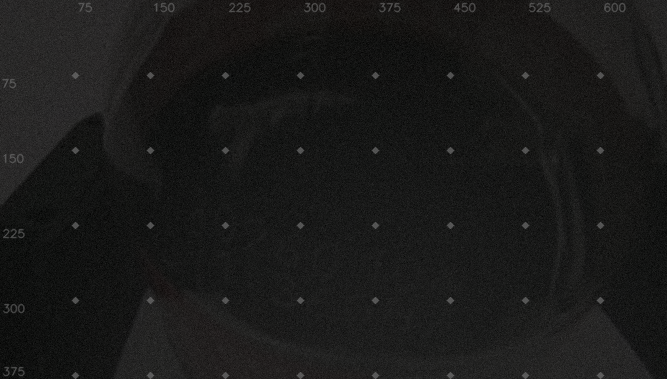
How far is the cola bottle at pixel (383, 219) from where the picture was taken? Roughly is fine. 7 cm
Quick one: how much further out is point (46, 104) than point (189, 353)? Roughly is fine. 13 cm
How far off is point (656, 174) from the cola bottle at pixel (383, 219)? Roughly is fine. 4 cm
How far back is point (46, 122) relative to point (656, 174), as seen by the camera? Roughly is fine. 13 cm
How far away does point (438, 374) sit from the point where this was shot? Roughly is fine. 8 cm
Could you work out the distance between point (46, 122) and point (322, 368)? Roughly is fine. 17 cm
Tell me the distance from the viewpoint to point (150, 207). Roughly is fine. 8 cm
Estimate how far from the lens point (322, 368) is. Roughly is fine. 7 cm
